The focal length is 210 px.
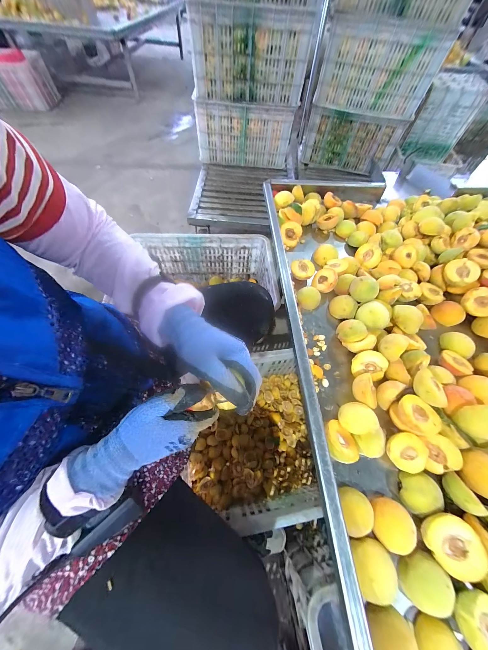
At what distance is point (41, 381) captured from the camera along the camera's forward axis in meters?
0.163

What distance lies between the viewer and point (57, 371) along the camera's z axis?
180 millimetres

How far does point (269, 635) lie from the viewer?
22.9cm

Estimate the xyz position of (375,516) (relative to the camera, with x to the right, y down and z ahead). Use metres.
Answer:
(0.188, 0.274, 0.305)

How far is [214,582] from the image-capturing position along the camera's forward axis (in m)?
0.256

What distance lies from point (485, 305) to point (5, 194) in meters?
0.774

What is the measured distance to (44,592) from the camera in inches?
9.64

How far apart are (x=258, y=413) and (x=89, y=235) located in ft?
1.898

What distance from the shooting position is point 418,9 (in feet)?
2.588

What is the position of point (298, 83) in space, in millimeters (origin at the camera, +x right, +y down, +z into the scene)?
(240, -1062, 938)

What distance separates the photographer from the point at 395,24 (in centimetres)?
79.7

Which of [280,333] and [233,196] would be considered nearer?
[280,333]

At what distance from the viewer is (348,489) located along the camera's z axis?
32.6 centimetres

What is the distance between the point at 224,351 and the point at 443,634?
0.427 metres

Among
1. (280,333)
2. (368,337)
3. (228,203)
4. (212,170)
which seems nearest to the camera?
(368,337)

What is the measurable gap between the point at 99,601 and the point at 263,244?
89.8 centimetres

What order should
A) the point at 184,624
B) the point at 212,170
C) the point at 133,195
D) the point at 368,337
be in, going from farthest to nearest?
the point at 133,195
the point at 212,170
the point at 368,337
the point at 184,624

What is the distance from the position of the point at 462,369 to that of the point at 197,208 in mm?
1123

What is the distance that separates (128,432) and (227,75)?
134.4cm

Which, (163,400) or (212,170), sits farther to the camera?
(212,170)

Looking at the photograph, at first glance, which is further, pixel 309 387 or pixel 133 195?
pixel 133 195

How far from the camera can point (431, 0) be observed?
79.5cm

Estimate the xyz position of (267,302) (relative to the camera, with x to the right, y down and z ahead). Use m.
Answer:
(0.046, -0.044, 0.421)
